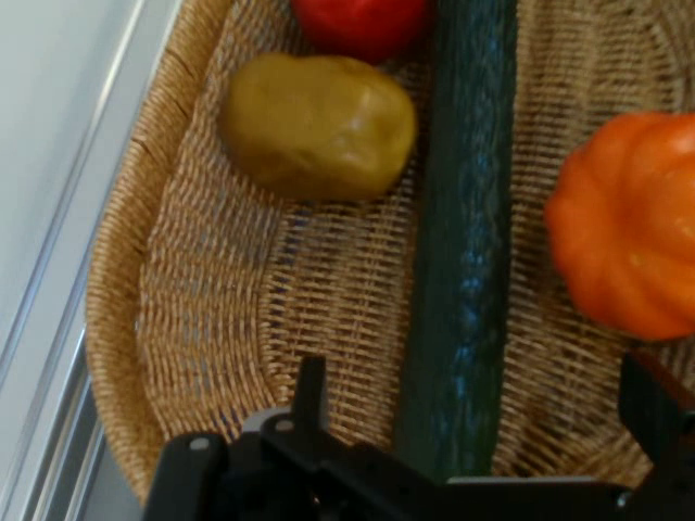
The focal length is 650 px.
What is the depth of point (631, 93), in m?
0.301
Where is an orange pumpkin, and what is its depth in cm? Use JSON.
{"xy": [630, 223], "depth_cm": 22.2}
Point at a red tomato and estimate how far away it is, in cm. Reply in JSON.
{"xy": [358, 22], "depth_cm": 28.8}
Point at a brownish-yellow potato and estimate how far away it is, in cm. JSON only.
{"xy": [320, 124], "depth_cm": 27.3}
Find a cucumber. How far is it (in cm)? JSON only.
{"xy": [467, 217], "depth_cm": 25.4}
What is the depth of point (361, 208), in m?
0.312
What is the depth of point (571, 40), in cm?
31.8
